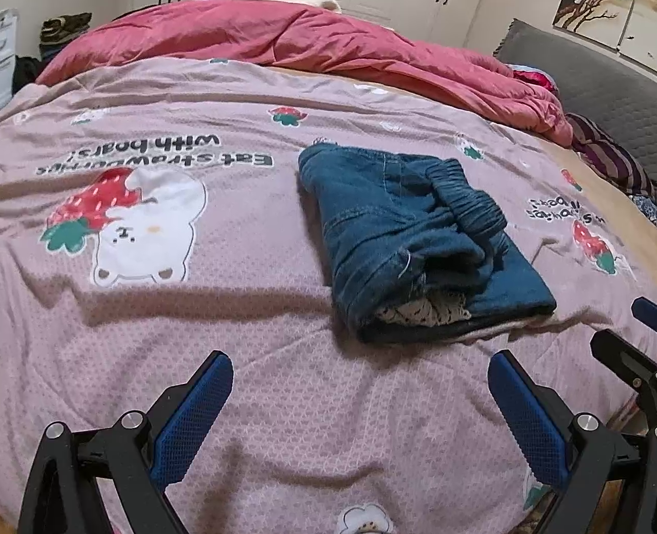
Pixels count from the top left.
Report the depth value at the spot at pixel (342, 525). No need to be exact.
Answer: About 0.12 m.
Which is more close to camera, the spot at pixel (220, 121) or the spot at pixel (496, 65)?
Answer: The spot at pixel (220, 121).
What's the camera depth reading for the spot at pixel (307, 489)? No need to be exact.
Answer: About 0.12 m.
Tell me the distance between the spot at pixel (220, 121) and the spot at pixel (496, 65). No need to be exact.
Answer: About 1.59 m.
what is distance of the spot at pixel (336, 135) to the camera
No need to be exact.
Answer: About 0.38 m.
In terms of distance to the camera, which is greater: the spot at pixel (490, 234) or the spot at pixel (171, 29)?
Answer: The spot at pixel (171, 29).
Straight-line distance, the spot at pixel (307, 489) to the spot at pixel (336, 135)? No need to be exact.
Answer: About 0.38 m.
